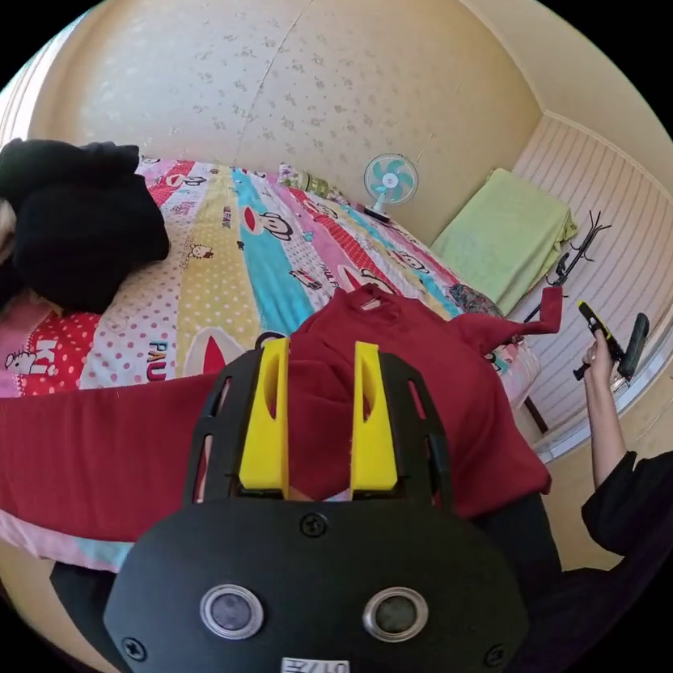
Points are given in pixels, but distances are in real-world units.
Input: How much distance lies between the point at (415, 260) and the point at (389, 467), point to point?
Output: That's roughly 136.5 cm.
Input: What's the camera depth reading for the point at (203, 193)?
Output: Depth: 76.0 cm.
Input: Give me the range from the camera to the point at (456, 192).
Output: Its depth is about 221.5 cm.
Input: Depth comparison between the point at (392, 264) and the point at (415, 260): which is farther?
Output: That would be the point at (415, 260).
